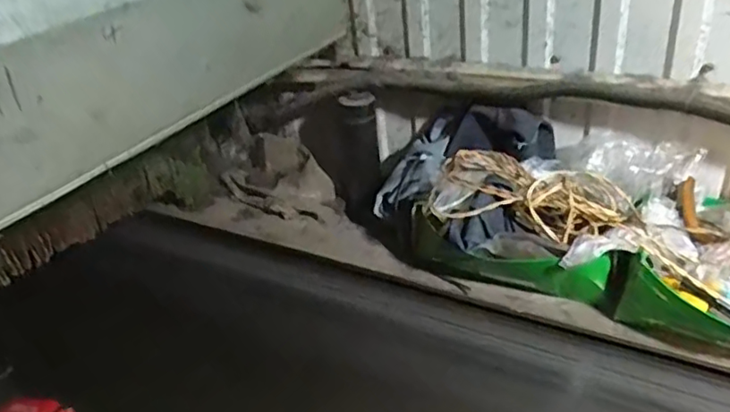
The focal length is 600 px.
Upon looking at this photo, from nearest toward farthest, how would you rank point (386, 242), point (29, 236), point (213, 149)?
point (386, 242)
point (29, 236)
point (213, 149)

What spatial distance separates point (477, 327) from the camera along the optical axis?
3.284ft

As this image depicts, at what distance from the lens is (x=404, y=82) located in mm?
1038

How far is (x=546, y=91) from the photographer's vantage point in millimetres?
886

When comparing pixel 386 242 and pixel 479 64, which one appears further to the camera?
pixel 386 242

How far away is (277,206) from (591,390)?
78.7 centimetres

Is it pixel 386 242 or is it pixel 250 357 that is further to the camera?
pixel 250 357

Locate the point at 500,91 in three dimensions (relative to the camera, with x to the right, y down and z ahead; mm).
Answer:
(209, -176, 932)

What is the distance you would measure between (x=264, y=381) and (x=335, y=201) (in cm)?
46.4

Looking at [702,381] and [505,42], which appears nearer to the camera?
[702,381]

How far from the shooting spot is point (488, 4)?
35.47 inches

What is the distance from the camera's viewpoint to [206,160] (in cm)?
192.5

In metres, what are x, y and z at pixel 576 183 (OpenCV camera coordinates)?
(0.317, -0.034, 0.903)

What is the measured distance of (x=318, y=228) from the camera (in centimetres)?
144.5

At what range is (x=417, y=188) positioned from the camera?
1037 mm

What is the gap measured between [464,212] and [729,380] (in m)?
0.410

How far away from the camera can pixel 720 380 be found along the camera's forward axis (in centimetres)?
79.7

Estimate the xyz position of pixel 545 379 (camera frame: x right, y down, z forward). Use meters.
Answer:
(0.270, 0.259, 0.904)

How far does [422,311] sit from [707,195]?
1.621 ft

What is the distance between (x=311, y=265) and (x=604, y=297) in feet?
1.841

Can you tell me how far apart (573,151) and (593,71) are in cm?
13.7

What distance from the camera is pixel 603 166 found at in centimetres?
89.9

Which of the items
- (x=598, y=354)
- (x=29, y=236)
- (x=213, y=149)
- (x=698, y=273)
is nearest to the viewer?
(x=698, y=273)
